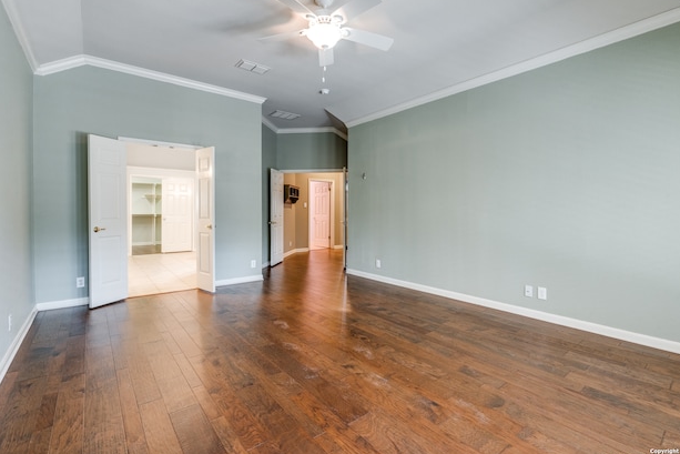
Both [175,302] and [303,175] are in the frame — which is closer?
[175,302]

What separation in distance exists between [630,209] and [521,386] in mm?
2120

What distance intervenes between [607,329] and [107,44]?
630 cm

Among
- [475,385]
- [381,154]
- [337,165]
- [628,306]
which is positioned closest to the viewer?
[475,385]

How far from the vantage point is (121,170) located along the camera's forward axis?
13.7 feet

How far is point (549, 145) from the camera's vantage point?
11.5ft

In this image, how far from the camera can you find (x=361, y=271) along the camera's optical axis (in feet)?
19.7

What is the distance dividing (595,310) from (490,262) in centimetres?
114

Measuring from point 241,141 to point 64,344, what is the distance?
3584mm

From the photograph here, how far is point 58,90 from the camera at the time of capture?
12.7 ft

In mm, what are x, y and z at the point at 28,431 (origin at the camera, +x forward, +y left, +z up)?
(1751, 1728, -1131)

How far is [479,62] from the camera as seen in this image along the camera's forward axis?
3.82 metres

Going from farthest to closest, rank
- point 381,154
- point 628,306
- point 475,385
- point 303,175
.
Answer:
point 303,175 > point 381,154 > point 628,306 > point 475,385

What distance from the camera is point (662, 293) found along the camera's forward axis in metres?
2.83

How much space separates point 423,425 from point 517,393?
0.81 meters

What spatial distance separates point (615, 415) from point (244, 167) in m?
5.25

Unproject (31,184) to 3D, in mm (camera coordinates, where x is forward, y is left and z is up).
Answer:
(3654, 3589, 492)

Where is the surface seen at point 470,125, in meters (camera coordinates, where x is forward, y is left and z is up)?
(4.23, -1.78, 1.37)

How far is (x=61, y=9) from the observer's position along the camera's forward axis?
2946 mm

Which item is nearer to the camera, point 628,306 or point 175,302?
point 628,306

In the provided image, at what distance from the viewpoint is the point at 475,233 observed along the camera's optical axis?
420 cm

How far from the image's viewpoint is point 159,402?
2026 mm

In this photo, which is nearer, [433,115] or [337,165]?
[433,115]
